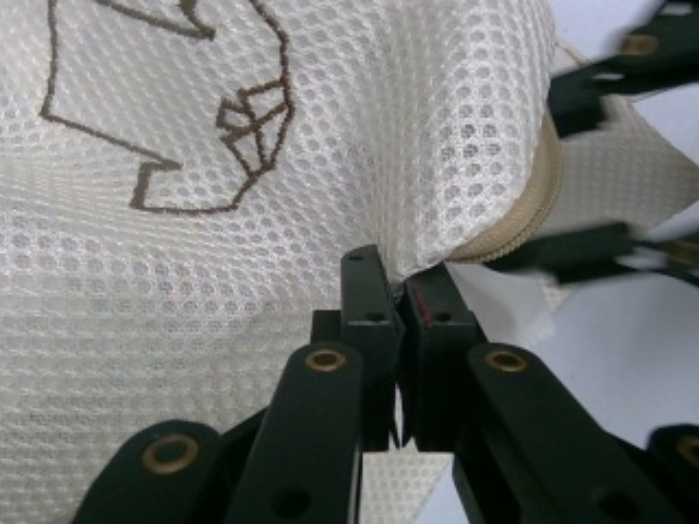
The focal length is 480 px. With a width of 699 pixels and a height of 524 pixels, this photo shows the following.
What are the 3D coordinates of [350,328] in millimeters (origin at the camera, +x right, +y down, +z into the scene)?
(0, 11, 79)

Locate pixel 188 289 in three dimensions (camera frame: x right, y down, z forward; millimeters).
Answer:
(-46, 8, 136)

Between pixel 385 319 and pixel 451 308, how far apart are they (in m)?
0.012

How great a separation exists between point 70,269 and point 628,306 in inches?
9.20

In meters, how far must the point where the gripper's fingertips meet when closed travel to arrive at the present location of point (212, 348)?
0.056

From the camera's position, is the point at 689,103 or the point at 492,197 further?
the point at 689,103

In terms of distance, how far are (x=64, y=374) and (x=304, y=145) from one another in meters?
0.092

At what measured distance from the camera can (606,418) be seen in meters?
0.213

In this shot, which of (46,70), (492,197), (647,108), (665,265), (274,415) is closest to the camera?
(274,415)

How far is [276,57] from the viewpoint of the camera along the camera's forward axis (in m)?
0.137

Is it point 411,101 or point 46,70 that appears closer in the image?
point 411,101

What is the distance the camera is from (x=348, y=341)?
79mm

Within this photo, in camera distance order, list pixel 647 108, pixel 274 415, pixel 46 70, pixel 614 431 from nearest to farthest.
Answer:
pixel 274 415 → pixel 46 70 → pixel 614 431 → pixel 647 108

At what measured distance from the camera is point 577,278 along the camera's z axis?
0.140 m

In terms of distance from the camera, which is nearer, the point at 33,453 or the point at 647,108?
the point at 33,453

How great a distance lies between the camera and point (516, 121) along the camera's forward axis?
9.5 centimetres

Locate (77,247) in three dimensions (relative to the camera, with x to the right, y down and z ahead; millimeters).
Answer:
(-73, -4, 126)

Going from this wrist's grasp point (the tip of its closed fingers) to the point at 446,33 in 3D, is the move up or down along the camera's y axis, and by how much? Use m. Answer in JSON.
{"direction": "up", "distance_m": 0.053}

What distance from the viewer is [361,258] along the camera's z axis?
0.338 ft

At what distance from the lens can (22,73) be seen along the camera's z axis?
0.509 ft

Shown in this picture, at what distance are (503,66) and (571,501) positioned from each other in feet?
0.255

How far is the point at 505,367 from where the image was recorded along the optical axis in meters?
0.070

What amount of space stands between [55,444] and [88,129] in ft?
0.330

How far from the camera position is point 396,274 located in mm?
98

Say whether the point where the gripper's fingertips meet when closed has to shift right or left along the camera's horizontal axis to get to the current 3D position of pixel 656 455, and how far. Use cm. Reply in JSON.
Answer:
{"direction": "right", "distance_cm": 2.9}

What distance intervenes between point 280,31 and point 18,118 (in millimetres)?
97

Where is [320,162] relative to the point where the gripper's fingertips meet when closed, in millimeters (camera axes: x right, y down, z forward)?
(-16, -37, 29)
